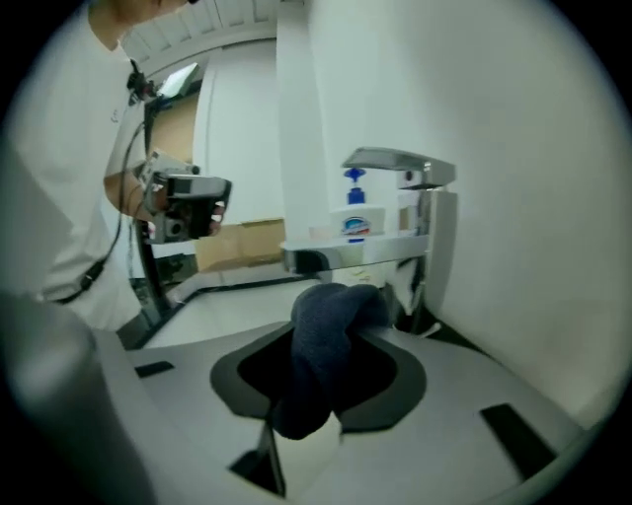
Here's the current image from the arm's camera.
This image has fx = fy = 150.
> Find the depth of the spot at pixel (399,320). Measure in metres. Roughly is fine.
Roughly 0.14 metres from the viewpoint.
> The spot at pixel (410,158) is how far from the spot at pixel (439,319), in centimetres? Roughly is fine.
Around 17 centimetres, point to point.
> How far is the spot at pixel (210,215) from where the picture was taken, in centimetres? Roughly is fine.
20 centimetres or so.
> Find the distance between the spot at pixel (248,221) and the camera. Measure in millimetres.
Looks like 902 millimetres.
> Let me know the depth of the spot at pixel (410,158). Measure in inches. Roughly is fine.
Depth: 3 inches.
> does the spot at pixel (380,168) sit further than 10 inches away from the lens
no
